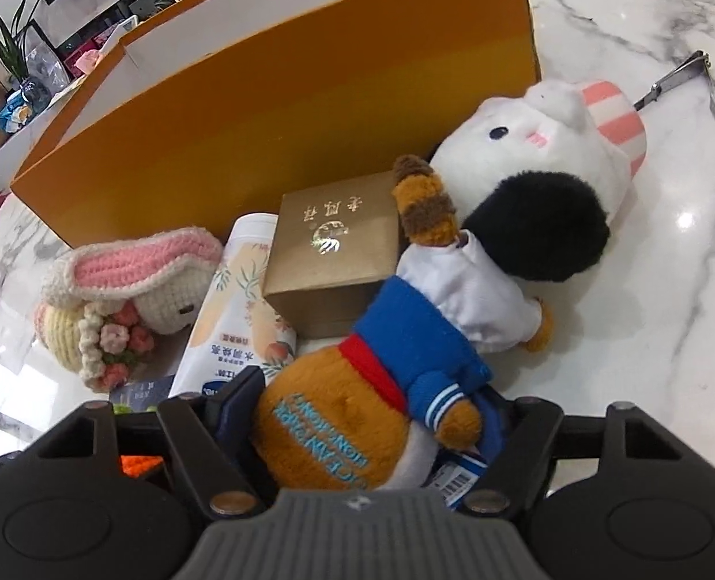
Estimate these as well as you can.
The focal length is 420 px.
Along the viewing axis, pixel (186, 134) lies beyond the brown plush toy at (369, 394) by 6 cm.
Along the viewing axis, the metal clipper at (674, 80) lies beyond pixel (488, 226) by 7 cm.
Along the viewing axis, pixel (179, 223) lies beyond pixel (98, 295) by 4 cm.
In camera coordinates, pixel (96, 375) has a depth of 17 cm.
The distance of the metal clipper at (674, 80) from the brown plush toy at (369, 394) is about 26 cm.
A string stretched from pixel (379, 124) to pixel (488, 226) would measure 8 cm.
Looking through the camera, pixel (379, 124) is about 17 cm away.
